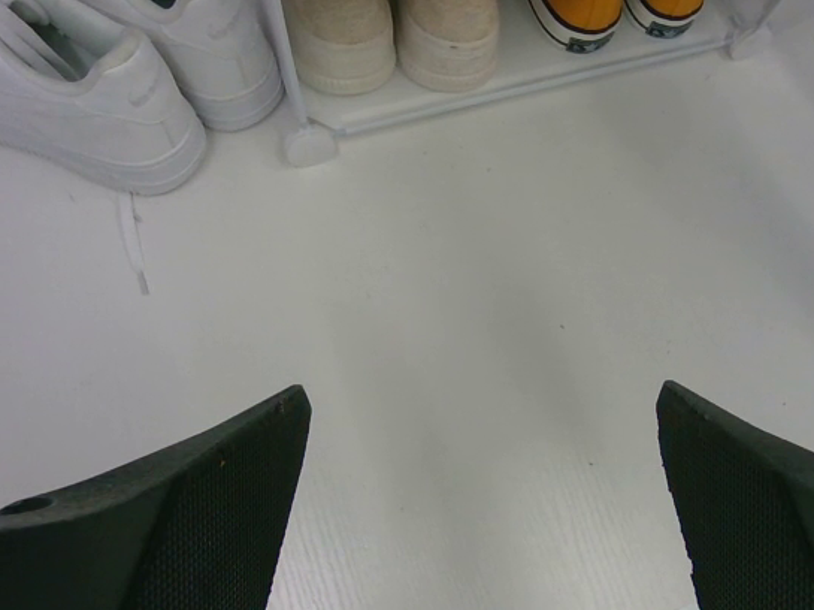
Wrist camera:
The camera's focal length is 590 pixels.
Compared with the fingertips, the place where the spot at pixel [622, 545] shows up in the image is lower.
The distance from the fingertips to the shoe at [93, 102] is 33 centimeters.
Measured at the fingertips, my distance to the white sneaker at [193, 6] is 33 centimeters.
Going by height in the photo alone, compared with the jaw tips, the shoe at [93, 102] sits higher.
